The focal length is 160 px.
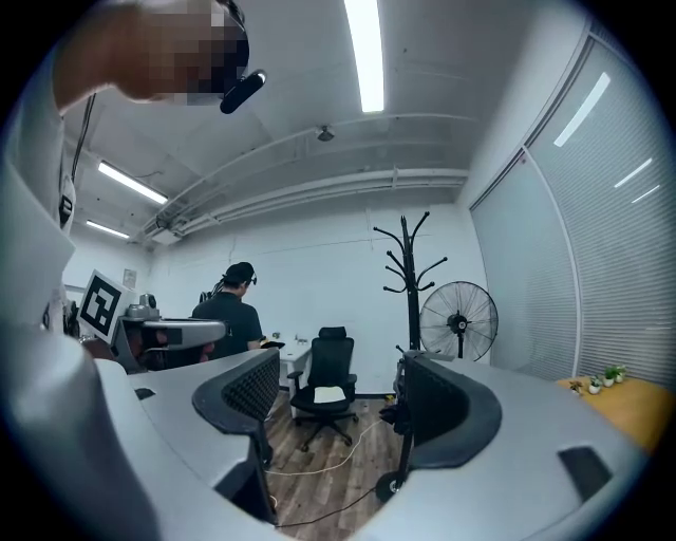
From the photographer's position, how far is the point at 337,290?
81.53 inches

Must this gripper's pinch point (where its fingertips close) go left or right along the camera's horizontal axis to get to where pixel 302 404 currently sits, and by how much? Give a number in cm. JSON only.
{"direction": "left", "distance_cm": 29.6}

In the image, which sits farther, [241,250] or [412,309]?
[241,250]

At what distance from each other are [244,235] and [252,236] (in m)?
0.22

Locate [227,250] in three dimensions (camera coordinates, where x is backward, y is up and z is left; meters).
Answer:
(-2.623, 0.387, 2.112)

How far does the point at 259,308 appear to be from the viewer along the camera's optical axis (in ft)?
7.39

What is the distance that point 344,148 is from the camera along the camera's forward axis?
1.82 meters

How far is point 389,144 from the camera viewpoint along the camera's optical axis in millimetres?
1717

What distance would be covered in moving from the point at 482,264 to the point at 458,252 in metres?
0.37

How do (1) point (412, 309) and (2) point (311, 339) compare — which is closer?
(1) point (412, 309)

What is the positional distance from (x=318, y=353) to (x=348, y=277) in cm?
101.8

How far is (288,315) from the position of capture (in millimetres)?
2135

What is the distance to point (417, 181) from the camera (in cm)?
171.9

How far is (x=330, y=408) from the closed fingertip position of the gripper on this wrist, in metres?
1.38

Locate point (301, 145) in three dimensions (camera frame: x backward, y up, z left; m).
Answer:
(-1.937, 1.852, 0.557)

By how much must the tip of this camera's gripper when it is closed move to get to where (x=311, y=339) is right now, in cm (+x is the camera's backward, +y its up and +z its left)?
(-190.4, -86.2, 37.5)

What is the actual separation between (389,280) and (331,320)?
908 millimetres

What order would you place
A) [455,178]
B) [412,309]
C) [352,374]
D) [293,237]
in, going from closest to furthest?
[412,309] → [352,374] → [455,178] → [293,237]

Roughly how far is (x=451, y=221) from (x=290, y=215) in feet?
8.12

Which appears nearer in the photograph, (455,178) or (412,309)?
(412,309)

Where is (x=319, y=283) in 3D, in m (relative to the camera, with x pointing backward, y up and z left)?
(-2.134, -0.167, 0.272)

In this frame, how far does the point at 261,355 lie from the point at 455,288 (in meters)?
1.64

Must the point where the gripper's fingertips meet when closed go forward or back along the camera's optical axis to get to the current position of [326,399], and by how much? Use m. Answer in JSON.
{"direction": "forward", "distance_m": 1.018}

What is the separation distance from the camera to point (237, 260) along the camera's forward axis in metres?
2.52

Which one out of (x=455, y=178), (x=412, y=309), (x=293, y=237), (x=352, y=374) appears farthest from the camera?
(x=293, y=237)

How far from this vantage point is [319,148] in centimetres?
188.0

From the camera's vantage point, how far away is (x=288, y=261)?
90.64 inches
